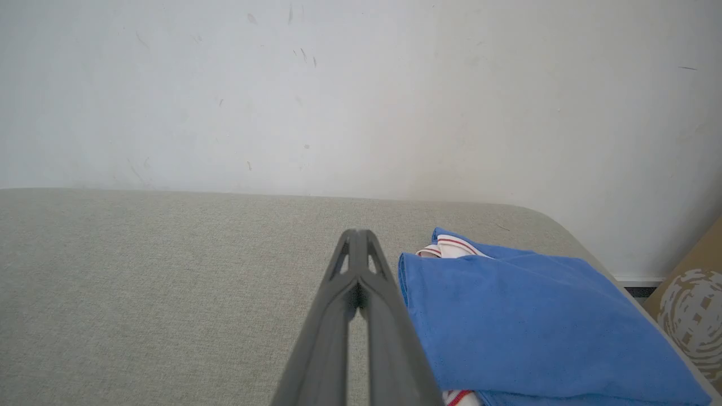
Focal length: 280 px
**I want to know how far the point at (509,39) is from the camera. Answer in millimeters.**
The camera is 445 mm from the point at (509,39).

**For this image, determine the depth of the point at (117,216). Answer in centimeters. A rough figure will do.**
39 cm or so.

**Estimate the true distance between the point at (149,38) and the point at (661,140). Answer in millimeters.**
roughly 975 mm

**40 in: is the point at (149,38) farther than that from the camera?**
no

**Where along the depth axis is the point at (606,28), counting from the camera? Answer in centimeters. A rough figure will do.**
Around 43 cm.

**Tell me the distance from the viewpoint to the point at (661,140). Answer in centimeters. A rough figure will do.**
Depth: 52 cm.

